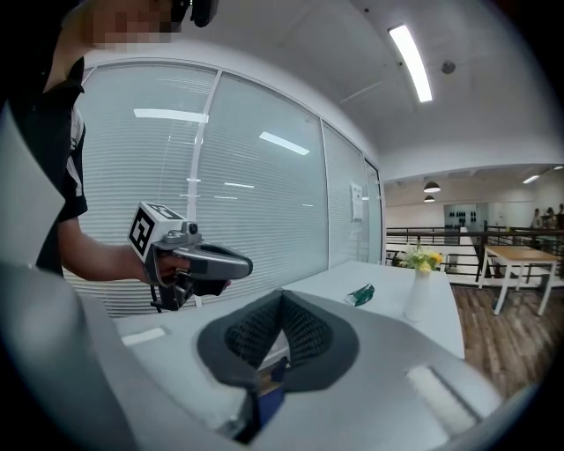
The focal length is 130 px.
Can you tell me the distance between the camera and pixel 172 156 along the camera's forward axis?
57.5 cm

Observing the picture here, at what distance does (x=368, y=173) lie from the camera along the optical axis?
92.86 inches

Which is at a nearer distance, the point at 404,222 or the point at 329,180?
the point at 329,180

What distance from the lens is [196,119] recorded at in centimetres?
63.4

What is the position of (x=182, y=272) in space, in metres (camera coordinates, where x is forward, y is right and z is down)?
(0.139, -0.125, 0.059)

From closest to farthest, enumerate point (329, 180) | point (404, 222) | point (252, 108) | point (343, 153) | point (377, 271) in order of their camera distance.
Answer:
point (252, 108), point (377, 271), point (329, 180), point (343, 153), point (404, 222)

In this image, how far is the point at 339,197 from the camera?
1.49 metres

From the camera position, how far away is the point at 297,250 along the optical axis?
1070 mm

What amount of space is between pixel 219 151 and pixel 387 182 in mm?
3845

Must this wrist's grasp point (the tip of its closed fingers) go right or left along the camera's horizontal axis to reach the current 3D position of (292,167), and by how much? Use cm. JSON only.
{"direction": "right", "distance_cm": 8.8}

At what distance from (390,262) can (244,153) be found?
13.586 ft

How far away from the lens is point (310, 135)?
1.26m

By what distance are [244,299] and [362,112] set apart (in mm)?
4060

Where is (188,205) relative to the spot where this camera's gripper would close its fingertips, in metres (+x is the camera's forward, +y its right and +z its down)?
(0.534, -0.513, -0.161)

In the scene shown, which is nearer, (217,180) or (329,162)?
(217,180)

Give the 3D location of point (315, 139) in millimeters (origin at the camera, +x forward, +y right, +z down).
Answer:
(1311, 372, -956)

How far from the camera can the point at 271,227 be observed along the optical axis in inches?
37.06

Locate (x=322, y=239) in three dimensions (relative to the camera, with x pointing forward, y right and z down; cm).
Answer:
(126.3, 38.5, 13.5)

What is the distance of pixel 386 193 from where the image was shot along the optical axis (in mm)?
3679

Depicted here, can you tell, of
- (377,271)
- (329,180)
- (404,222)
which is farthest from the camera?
(404,222)

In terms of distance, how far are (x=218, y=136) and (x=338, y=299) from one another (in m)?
1.27

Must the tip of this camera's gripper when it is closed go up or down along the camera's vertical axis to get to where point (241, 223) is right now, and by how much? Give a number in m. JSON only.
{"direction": "up", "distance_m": 0.066}

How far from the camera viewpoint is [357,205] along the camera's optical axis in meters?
1.79

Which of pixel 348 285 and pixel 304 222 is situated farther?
pixel 304 222

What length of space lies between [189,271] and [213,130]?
949 mm

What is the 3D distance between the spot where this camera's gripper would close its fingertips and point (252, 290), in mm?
834

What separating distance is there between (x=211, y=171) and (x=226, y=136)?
278 mm
